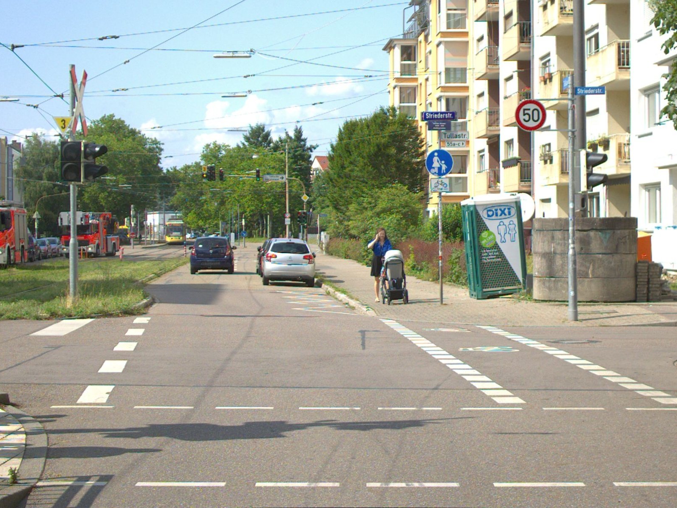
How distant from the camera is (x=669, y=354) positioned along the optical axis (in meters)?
18.7

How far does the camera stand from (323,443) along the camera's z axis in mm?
10367

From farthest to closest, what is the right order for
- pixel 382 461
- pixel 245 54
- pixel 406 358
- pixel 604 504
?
pixel 245 54, pixel 406 358, pixel 382 461, pixel 604 504

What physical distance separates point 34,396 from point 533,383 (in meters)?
5.00

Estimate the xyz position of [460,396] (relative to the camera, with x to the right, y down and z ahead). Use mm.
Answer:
(1151, 1332, 13606)

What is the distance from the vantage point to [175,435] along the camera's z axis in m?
10.8

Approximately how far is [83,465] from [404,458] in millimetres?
2115

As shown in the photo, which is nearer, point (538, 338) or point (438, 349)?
point (438, 349)

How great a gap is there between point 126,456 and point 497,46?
62.3 meters

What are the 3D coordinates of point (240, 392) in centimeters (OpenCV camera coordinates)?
(-94, 131, 1388)

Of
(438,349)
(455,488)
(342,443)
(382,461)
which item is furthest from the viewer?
(438,349)

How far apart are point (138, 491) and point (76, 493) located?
35 centimetres

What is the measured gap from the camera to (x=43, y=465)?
9.33 m

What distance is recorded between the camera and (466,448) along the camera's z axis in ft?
33.0

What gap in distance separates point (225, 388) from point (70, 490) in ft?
19.2

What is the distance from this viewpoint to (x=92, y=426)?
11.3 meters

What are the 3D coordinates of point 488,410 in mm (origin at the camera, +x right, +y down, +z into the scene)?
(1278, 1327, 12359)

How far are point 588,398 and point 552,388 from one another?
88 cm

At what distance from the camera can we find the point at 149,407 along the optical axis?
12.5 m

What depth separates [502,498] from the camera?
8175 mm

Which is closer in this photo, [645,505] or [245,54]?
[645,505]

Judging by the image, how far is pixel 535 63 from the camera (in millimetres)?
61664

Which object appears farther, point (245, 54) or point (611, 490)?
point (245, 54)
